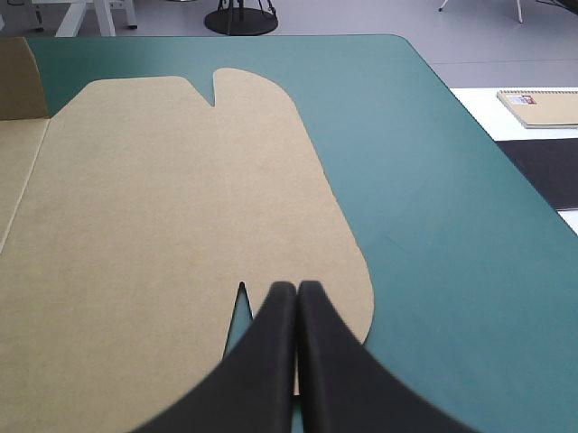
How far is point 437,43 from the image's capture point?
2899 mm

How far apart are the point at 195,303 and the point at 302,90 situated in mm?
372

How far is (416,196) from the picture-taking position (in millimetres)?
465

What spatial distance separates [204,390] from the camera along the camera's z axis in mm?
72

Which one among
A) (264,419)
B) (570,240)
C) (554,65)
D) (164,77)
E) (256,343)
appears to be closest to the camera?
(264,419)

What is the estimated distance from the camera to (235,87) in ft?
1.971

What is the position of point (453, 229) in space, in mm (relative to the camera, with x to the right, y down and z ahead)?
(159, 33, 431)

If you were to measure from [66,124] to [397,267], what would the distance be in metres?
0.388

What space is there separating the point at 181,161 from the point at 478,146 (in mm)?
353

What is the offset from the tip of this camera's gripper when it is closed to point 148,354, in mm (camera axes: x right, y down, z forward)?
(-96, 76, 183)

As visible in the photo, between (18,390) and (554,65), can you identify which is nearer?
(18,390)

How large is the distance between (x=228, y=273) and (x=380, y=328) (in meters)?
0.127

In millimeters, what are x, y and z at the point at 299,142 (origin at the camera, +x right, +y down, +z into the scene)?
(13, -62, 515)

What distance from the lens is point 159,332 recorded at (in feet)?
1.042

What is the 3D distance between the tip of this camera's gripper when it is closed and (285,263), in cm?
25.4

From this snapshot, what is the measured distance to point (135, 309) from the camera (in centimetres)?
33.0

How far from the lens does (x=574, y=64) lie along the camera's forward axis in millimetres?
2831

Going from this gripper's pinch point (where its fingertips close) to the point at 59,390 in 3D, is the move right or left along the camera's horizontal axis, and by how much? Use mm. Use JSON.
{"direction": "left", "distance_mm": 145}

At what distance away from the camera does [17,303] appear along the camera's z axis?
12.86 inches

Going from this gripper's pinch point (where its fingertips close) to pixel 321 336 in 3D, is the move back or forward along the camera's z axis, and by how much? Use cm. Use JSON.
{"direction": "back", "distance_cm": 3.3}

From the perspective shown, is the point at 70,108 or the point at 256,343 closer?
the point at 256,343

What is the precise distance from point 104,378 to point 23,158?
268 mm

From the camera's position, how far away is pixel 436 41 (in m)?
2.924

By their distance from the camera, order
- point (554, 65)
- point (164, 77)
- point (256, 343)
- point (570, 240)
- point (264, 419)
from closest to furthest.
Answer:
point (264, 419)
point (256, 343)
point (570, 240)
point (164, 77)
point (554, 65)

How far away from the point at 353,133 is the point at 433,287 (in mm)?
232

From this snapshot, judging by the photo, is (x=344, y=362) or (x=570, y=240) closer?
(x=344, y=362)

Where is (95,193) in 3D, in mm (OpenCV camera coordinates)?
(-181, -2, 420)
